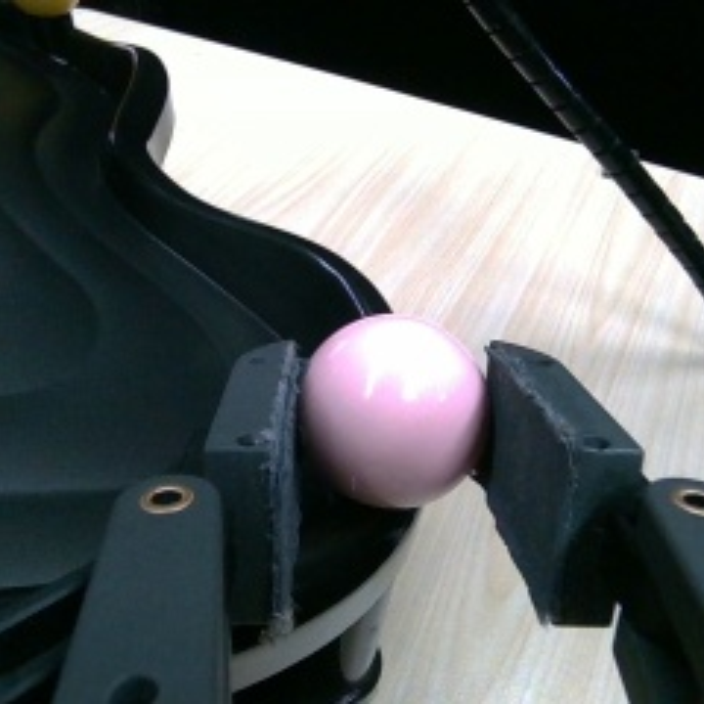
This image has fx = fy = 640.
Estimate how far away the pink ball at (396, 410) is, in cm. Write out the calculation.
True span ≈ 2.7 cm
Edges: (303, 410), (485, 410)
Apparent span = 485 − 303 = 182 px
Depth = focal length × true span ÷ apparent span = 640 × 2.7 ÷ 182 = 9.5 cm
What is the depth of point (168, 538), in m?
0.063
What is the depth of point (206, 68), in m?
0.512
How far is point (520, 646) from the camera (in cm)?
20.9
